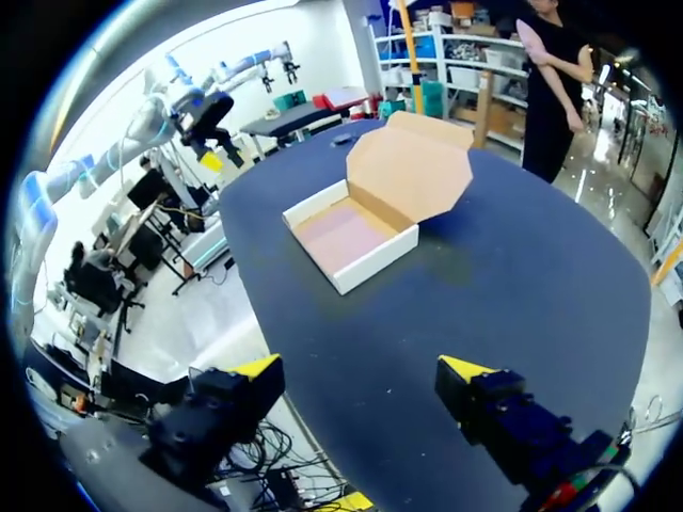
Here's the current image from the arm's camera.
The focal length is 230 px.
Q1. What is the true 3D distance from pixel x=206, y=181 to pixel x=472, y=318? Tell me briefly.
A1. The direct distance between pixel x=206, y=181 and pixel x=472, y=318 works out to 3.45m.

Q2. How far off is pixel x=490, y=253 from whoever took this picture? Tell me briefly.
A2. Pixel x=490, y=253 lies at roughly 0.30m from the camera.

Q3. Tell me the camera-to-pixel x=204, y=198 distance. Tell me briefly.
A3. The z-distance from the camera to pixel x=204, y=198 is 1.63m.

